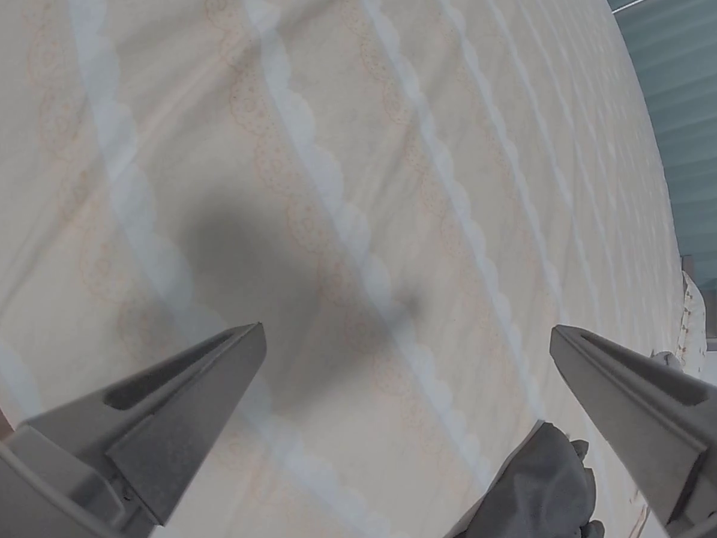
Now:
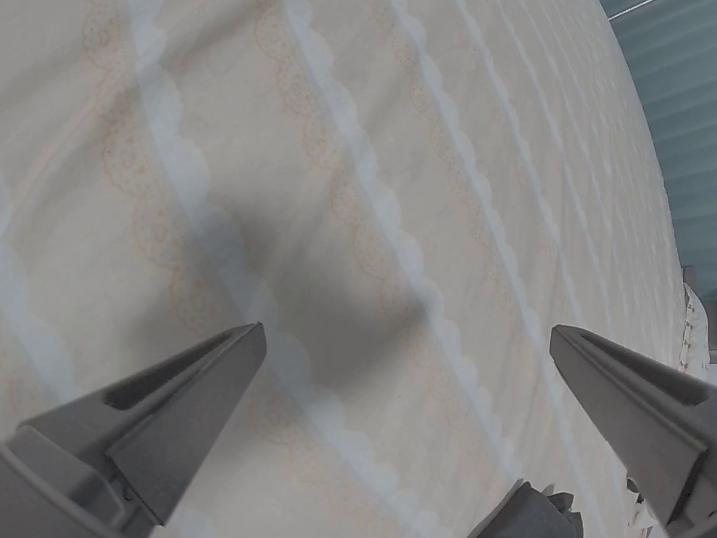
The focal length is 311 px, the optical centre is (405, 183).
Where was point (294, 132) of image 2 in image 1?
[376, 94]
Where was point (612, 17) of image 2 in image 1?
[615, 10]
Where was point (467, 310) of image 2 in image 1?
[502, 253]
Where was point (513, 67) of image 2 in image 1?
[532, 54]
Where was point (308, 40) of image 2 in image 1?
[380, 22]
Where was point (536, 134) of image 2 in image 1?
[551, 113]
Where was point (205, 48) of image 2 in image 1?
[305, 21]
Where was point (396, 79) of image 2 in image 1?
[445, 58]
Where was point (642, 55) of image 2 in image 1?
[644, 48]
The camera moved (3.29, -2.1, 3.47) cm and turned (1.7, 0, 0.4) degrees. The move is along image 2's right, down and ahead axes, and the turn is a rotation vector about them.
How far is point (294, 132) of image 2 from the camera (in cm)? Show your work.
In image 1: (376, 94)
Lens distortion: small
Without the rotation = (376, 94) rotated by (-1.7, 0, -0.4) degrees = (376, 104)
Shift in x = 376 - 294 = 82 px
Pixels from centre = 376 - 405 = -29 px
Depth = (focal length * move right - pixels from centre * move ahead) / shift = (311 * 3.29 - (-29) * 3.47) / 82 = (1023.19 - (-100.63)) / 82 = 1123.82 / 82 = 13.7 cm
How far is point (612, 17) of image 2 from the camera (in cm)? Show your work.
In image 1: (615, 10)
Lens distortion: too large to triangulate
Depth by eye ≈ 110.1 cm
